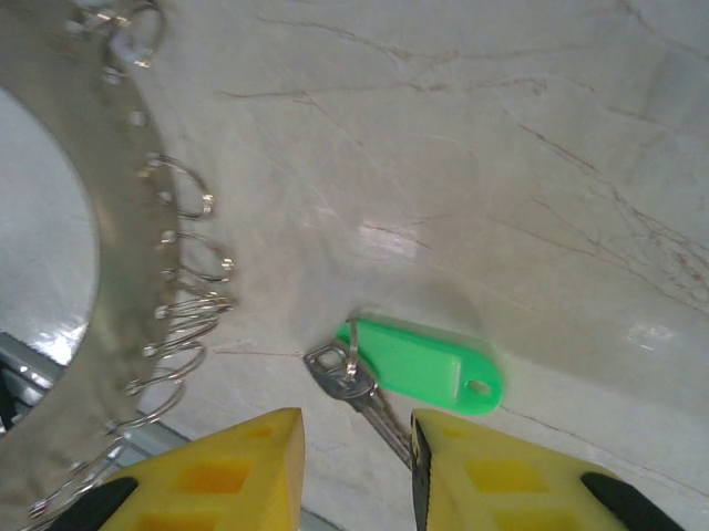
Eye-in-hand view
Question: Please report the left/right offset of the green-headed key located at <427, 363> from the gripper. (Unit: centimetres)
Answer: Right by 1.9 centimetres

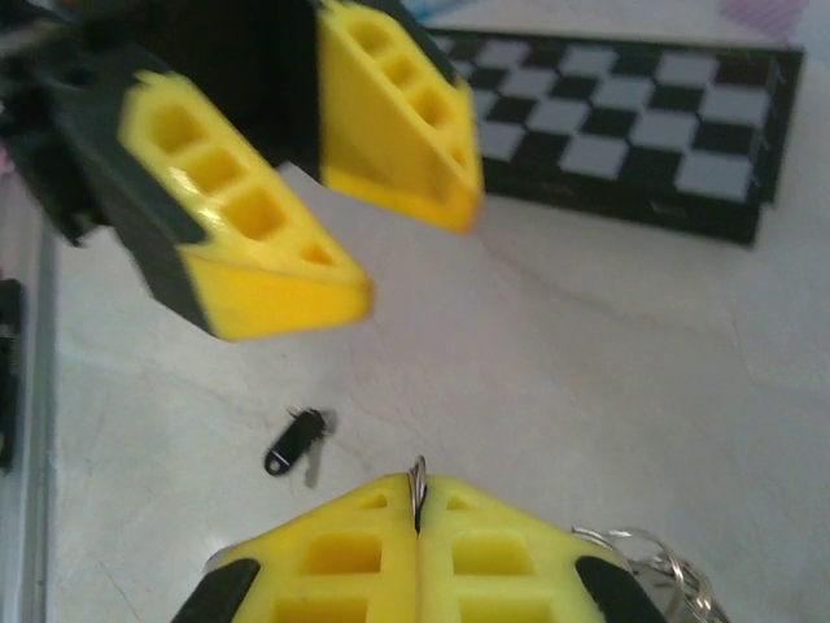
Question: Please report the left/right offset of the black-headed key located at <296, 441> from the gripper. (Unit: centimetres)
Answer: Left by 7.5 centimetres

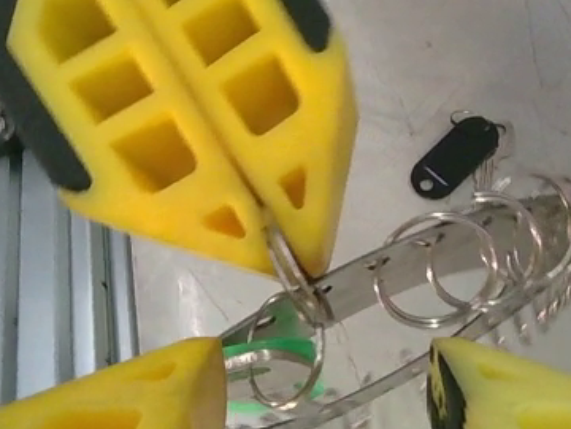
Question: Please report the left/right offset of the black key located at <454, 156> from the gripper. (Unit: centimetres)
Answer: Right by 6.2 centimetres

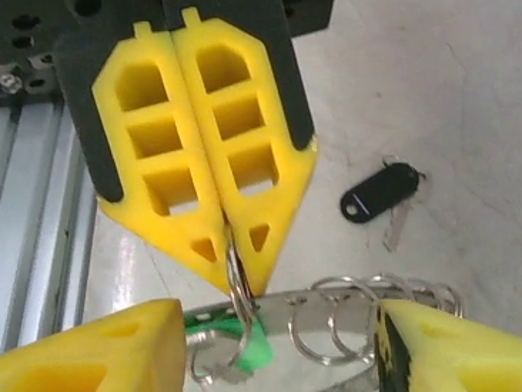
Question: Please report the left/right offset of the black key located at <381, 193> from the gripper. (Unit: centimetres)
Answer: Right by 5.9 centimetres

